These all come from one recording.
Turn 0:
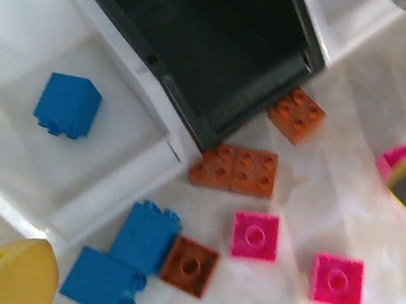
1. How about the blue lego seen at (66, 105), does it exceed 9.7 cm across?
no
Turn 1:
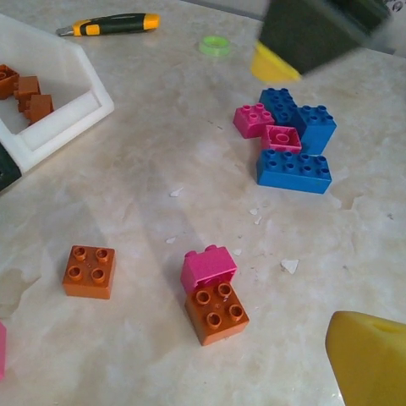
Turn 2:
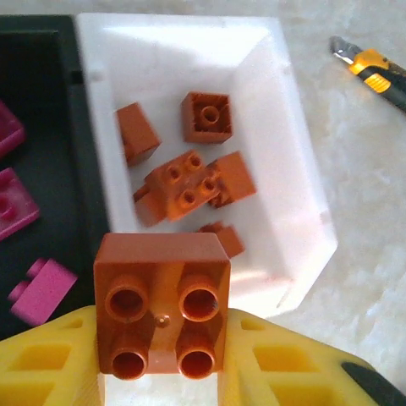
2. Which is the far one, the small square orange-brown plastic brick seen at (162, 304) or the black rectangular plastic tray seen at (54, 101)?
the black rectangular plastic tray
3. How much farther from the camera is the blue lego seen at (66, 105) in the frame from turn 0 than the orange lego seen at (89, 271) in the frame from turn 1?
6.2 cm
